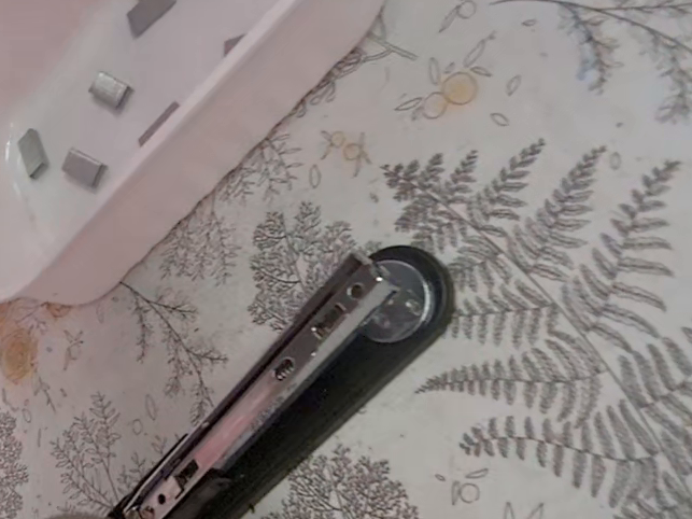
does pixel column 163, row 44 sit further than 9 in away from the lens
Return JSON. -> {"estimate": true}
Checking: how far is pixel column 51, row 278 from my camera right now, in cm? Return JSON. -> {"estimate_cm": 29.9}
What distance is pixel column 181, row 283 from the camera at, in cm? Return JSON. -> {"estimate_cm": 33.4}
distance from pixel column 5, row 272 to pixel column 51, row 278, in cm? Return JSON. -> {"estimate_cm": 5.2}
